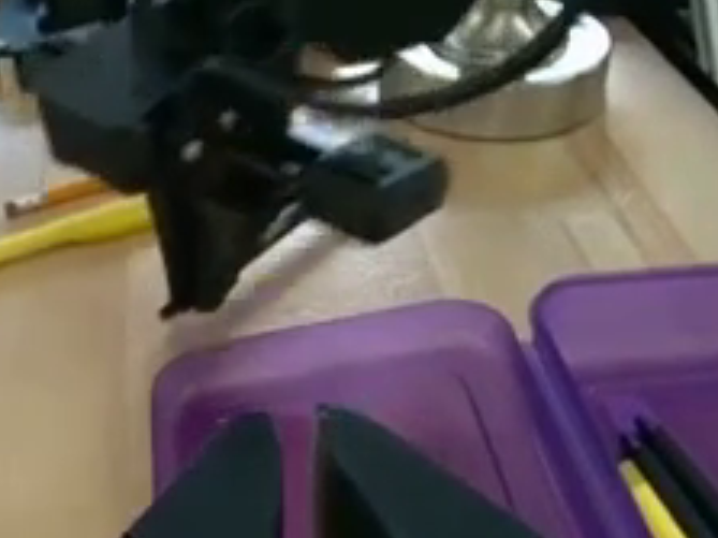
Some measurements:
Prompt: Measure how far point (14,149) and point (391,394) are from each other. Answer in mm. Just the number.
Response: 284

Prompt: How much further from the lens than point (433,484) is point (635,14)? Answer in mm. Just the number.
Response: 622

Prompt: What is the direct line distance between point (1,20) and point (635,14)? Answer in mm. Just the number.
Response: 408

Prompt: How far into the scene is point (452,314), counting from the camera? Answer in mm. Just the number.
Response: 429

Prompt: For the log: distance between point (680,56) and point (452,314)? Answer in mm. Just the number.
Response: 319

